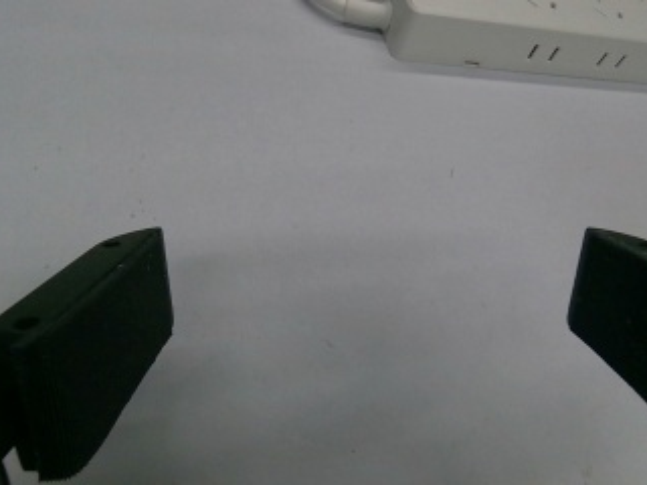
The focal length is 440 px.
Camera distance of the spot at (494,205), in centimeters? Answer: The camera is 16.4 centimeters from the spot at (494,205).
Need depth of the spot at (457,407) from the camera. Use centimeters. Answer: That's 11.9 centimeters.
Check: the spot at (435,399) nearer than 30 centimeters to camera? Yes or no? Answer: Yes.
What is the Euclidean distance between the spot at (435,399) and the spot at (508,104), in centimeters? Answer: Roughly 14.8 centimeters.
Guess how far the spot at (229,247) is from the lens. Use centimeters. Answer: It's about 13.2 centimeters away.
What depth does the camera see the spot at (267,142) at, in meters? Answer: About 0.158 meters from the camera.
